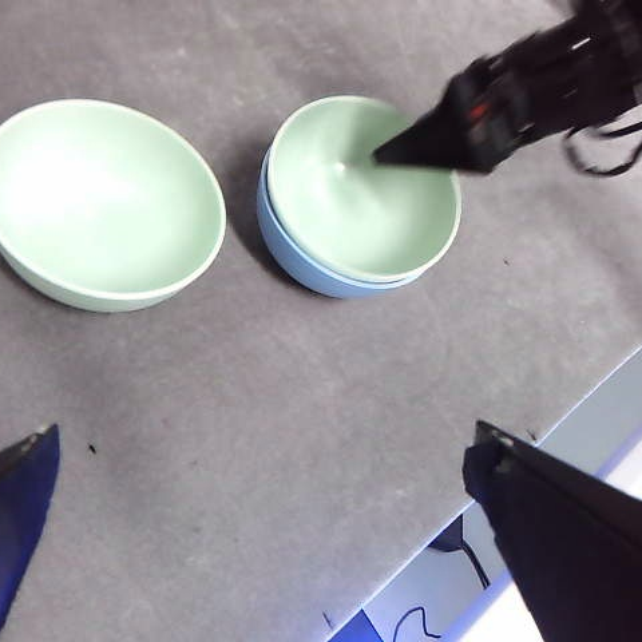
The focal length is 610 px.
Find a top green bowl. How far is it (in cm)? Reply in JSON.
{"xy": [377, 224], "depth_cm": 46.1}
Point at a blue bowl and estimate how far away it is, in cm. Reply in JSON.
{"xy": [317, 277], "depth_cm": 40.2}
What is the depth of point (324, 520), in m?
0.364
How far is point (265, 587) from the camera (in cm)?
33.3
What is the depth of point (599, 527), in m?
0.086
